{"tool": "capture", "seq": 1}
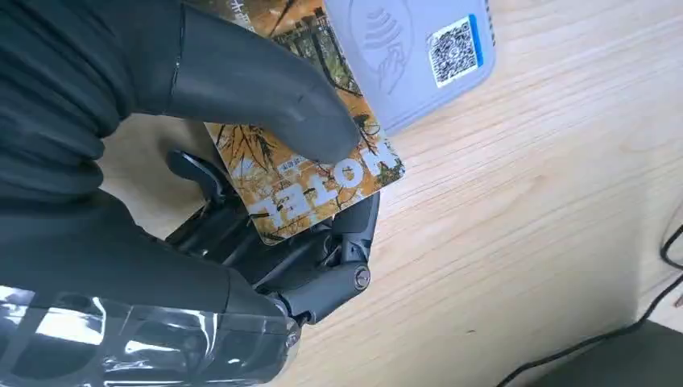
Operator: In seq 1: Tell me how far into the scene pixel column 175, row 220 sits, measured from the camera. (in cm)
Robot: 18.2 centimeters
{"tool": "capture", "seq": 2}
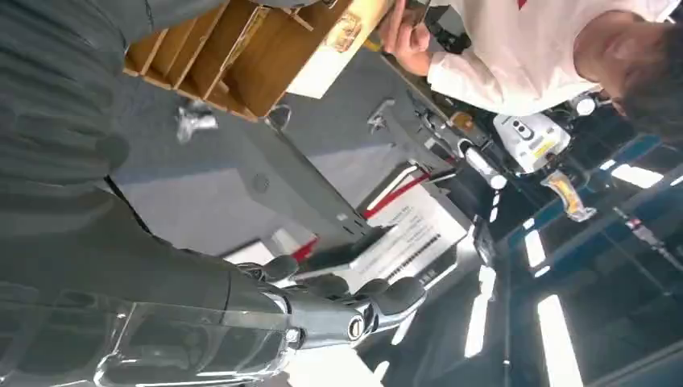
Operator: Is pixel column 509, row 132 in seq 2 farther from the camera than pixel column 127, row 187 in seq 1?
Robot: yes
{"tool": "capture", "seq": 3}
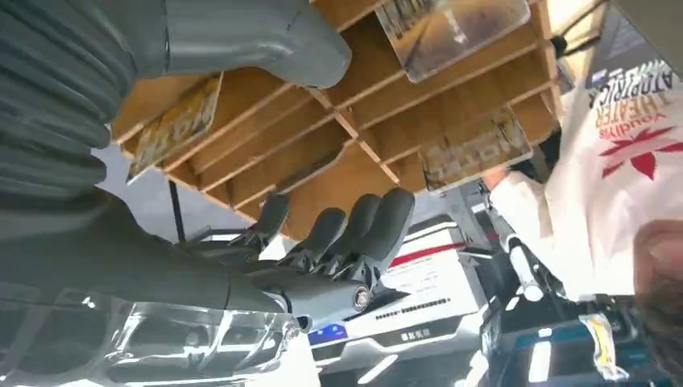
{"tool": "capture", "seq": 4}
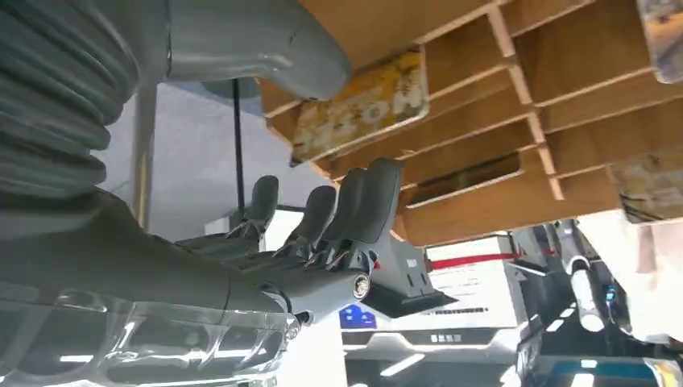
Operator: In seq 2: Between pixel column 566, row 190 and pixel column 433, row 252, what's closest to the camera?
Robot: pixel column 566, row 190
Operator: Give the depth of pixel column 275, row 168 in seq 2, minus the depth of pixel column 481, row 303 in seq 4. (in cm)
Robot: -531.2 centimeters
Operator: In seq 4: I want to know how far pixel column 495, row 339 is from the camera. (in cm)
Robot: 652.7 centimeters
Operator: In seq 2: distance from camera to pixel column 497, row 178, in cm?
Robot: 204.7 centimeters
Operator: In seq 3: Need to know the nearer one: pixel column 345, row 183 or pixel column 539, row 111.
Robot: pixel column 539, row 111
